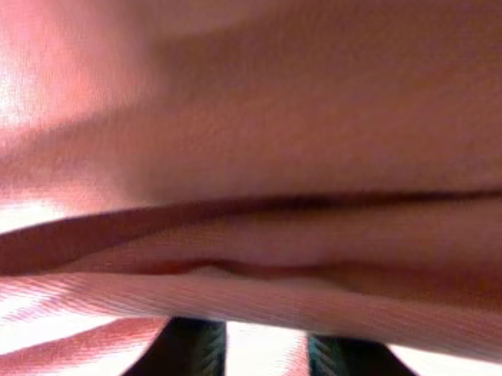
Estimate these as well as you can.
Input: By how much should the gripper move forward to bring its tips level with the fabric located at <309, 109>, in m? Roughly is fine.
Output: Approximately 0.01 metres.
